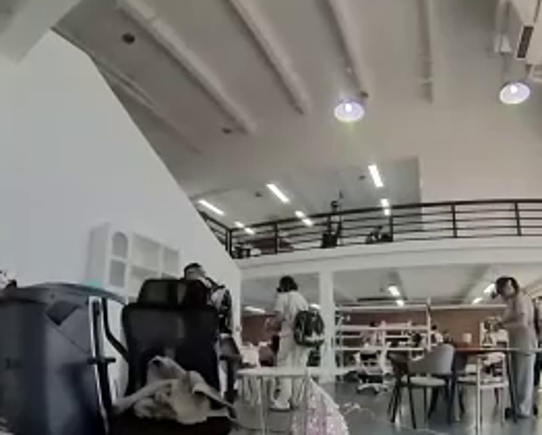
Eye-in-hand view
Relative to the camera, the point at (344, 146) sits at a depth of 677 centimetres.
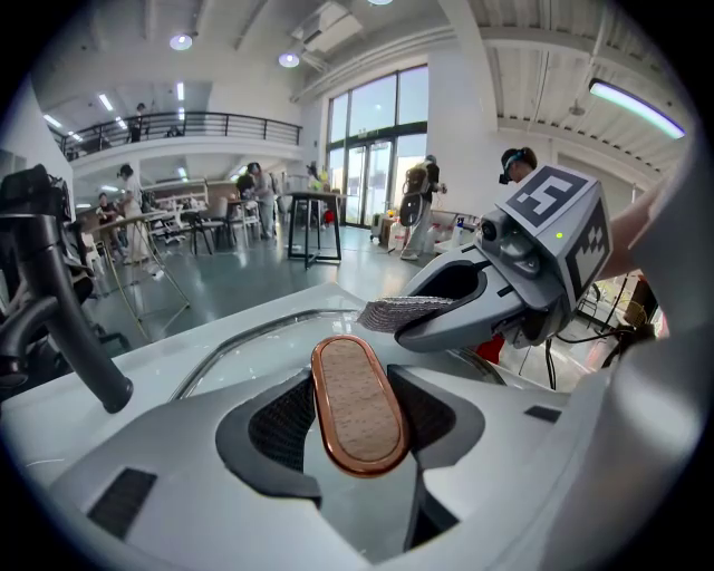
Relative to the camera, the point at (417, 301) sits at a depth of 12 centimetres.
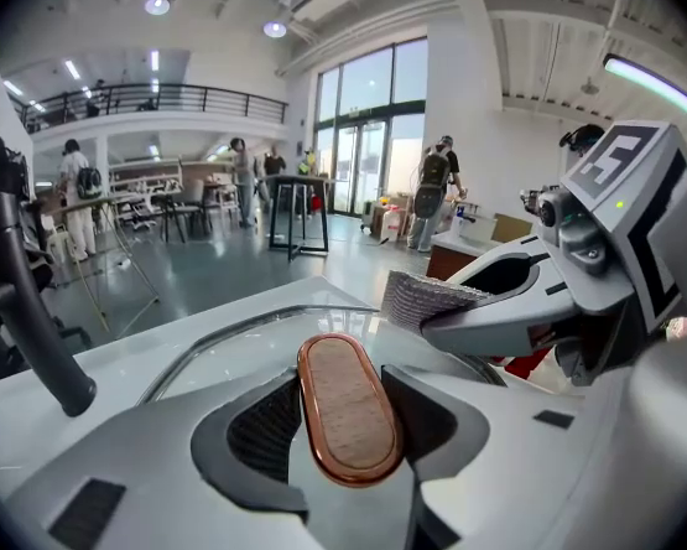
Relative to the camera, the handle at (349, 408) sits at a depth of 8 centimetres.
